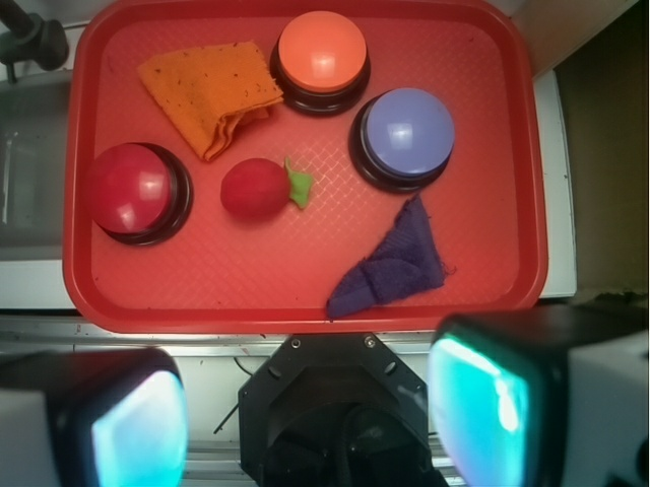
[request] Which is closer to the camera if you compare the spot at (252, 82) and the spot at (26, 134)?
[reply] The spot at (252, 82)
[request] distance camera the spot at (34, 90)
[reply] About 29.7 centimetres
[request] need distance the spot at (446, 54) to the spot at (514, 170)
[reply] About 12.4 centimetres
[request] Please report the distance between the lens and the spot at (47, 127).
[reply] About 30.0 centimetres
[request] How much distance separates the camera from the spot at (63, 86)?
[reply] About 29.6 centimetres
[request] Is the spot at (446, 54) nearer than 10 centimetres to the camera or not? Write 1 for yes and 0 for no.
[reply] 0
